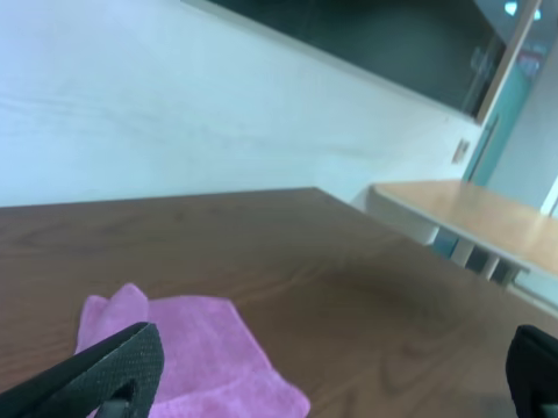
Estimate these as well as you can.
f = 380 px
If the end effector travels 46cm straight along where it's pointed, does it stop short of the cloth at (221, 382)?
No
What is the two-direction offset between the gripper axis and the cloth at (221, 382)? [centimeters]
It's 11.3cm left and 25.6cm down in the gripper's frame.
